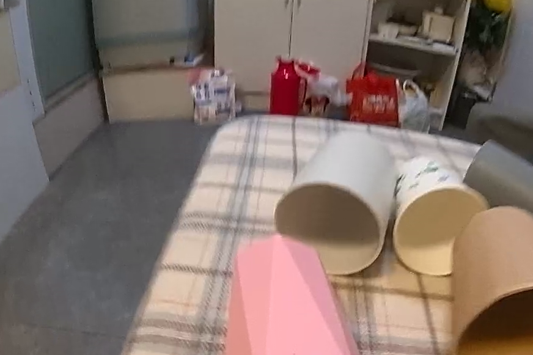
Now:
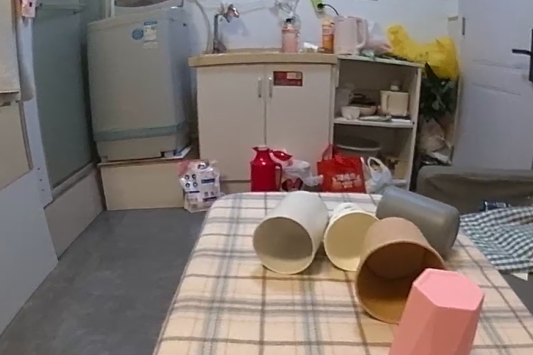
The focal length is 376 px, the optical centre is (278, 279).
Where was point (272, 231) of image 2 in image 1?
[314, 200]
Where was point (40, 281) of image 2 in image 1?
[28, 205]
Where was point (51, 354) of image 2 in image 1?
[33, 294]
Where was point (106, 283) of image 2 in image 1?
[99, 206]
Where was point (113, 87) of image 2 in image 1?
out of view
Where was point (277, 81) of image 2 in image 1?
out of view
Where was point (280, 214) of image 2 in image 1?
[327, 178]
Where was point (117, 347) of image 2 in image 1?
[105, 286]
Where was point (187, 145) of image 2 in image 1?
[201, 51]
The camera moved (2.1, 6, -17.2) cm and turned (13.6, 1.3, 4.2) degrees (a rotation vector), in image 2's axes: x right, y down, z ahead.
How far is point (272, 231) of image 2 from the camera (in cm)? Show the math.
Match in image 1: (314, 200)
Lens distortion: small
Without the rotation = (314, 200) rotated by (-13.6, -1.3, -4.2) degrees = (302, 288)
Shift in y = 288 - 231 = 57 px
Pixels from centre = 288 - 279 = 9 px
Depth = (focal length × move down - pixels from centre × move ahead) / shift = (376 × 6 - 9 × (-17.2)) / 57 = (2256 - (-154.8)) / 57 = 2410.8 / 57 = 42.3 cm
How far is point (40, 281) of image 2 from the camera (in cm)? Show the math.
Match in image 1: (28, 205)
Lens distortion: too large to triangulate
Depth ≈ 131.2 cm
